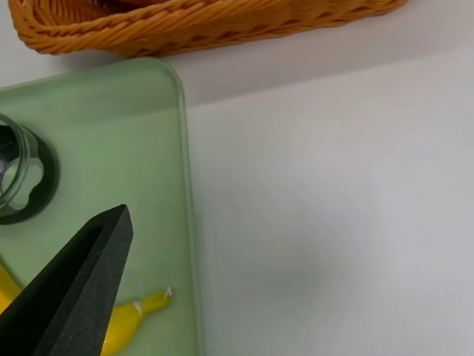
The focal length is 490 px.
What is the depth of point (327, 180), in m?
0.342
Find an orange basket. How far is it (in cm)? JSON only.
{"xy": [248, 3], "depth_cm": 28.0}
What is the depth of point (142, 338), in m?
0.341
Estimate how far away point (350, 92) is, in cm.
35.2
